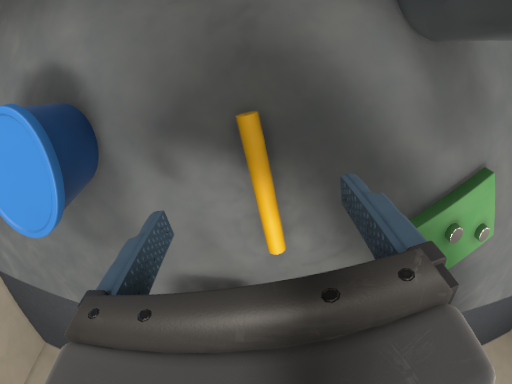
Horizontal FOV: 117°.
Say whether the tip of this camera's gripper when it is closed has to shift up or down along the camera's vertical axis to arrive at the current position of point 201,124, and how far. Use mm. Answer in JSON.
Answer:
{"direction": "up", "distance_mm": 60}

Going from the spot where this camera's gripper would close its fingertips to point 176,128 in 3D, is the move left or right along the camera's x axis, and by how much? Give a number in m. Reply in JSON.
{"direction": "left", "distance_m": 0.058}

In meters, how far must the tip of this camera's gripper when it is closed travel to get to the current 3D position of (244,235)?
0.077

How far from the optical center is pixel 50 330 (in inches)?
74.30

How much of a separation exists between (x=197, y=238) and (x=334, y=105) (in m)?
0.164

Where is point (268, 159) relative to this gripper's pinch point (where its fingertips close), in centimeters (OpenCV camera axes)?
(1.2, -3.5, 4.0)

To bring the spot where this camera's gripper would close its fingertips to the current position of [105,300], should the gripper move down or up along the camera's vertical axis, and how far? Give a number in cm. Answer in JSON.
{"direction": "down", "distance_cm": 2.6}

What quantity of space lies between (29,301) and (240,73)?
9.998ft

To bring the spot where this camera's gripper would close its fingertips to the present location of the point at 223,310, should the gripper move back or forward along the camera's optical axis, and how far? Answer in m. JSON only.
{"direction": "back", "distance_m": 0.094}

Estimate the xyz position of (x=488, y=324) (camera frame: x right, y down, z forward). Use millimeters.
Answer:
(3290, 1875, 2076)

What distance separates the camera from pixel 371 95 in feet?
0.558

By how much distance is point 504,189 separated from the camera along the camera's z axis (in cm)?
20.7

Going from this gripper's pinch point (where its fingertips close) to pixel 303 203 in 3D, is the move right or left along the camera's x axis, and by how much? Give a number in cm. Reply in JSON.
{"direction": "right", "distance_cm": 4.3}

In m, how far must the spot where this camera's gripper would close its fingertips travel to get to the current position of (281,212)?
0.066

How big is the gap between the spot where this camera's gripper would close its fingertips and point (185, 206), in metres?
0.082

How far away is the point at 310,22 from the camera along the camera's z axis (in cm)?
14.8

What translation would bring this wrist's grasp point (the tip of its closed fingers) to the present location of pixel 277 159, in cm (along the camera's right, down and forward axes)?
(1.9, -3.5, 4.1)

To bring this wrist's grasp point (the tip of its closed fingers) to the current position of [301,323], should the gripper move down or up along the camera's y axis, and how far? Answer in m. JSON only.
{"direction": "down", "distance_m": 0.020}

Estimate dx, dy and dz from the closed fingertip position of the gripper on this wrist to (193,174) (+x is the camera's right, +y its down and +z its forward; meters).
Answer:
(-0.048, -0.024, 0.045)

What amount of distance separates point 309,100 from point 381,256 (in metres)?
0.124
